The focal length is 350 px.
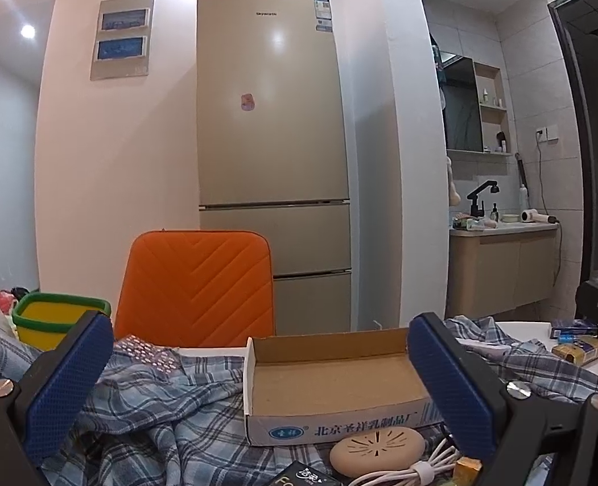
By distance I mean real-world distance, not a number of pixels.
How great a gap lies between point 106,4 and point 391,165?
1.750m

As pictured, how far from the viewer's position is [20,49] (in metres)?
1.952

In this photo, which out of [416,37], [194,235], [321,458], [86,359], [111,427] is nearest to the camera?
[86,359]

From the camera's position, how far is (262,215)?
1.174m

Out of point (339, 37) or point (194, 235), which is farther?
point (339, 37)

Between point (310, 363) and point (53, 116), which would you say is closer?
point (310, 363)

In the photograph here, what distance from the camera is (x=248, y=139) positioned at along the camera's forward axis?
1139 millimetres

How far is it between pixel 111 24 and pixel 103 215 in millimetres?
1052

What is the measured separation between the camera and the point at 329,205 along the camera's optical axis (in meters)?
1.224

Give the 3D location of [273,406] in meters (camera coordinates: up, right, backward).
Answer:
(-0.186, -0.025, -0.368)

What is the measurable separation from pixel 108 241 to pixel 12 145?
224.7 cm

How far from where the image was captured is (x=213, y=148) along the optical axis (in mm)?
1117

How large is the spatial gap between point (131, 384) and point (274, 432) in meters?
0.160

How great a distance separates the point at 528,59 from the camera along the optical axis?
5.653ft

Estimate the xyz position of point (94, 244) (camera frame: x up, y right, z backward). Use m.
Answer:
(-0.027, -1.016, -1.535)

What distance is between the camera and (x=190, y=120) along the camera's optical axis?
61.92 inches

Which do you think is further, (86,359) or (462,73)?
(462,73)

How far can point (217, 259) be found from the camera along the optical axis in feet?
2.441

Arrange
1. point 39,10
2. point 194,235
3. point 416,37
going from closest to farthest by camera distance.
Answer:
point 194,235 < point 416,37 < point 39,10

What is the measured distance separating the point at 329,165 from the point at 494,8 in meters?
2.013

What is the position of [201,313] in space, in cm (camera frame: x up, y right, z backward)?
(-15.7, -20.8, -73.1)

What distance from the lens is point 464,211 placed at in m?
1.914

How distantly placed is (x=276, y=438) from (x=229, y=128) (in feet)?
3.370
